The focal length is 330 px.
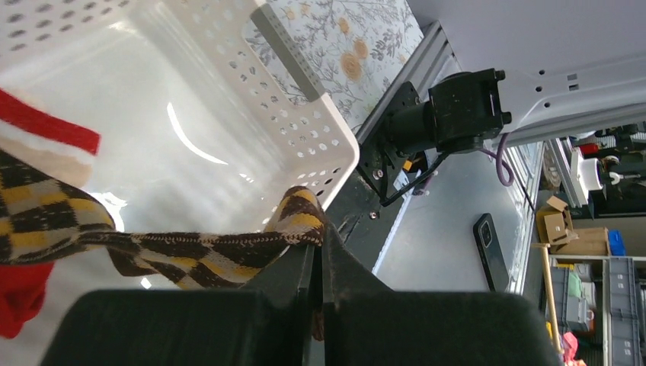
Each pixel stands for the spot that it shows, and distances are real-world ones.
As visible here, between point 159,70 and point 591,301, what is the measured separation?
3742mm

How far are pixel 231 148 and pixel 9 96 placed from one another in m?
0.148

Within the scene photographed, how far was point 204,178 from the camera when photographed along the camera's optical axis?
27.5cm

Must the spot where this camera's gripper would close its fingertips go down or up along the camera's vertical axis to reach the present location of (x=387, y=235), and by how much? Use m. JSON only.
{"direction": "down", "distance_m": 0.047}

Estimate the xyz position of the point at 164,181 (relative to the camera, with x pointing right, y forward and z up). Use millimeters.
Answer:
(-124, 253, 4)

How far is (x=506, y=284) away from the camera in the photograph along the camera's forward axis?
66.8 cm

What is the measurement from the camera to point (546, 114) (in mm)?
338

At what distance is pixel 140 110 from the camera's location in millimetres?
248

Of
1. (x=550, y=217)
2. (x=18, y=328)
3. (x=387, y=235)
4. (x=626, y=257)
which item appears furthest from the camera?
(x=550, y=217)

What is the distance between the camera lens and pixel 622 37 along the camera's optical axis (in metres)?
0.524

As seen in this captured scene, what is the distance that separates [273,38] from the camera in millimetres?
250

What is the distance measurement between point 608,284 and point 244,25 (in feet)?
12.277

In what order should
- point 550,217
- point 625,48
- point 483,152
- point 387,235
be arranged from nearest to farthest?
1. point 387,235
2. point 625,48
3. point 483,152
4. point 550,217

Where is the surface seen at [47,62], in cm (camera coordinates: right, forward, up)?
(-18.2, 21.2, 8.1)

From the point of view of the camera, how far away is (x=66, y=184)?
0.187 meters

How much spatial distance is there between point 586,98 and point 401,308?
0.397m

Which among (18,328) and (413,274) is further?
(413,274)

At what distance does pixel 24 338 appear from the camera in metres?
0.190

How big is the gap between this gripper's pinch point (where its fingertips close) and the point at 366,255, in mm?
262

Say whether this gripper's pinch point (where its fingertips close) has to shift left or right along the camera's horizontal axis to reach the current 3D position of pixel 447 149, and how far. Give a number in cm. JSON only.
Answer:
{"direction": "right", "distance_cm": 14.8}

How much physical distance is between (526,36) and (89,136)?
683 mm

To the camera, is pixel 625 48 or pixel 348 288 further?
pixel 625 48

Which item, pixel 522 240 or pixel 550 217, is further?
pixel 550 217

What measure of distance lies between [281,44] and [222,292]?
0.249m

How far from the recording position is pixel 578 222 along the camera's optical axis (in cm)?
393.3

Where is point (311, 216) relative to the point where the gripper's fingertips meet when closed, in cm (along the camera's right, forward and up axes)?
(-0.3, -1.9, 0.7)

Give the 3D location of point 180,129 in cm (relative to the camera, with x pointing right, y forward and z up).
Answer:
(-11.8, 26.7, 4.7)
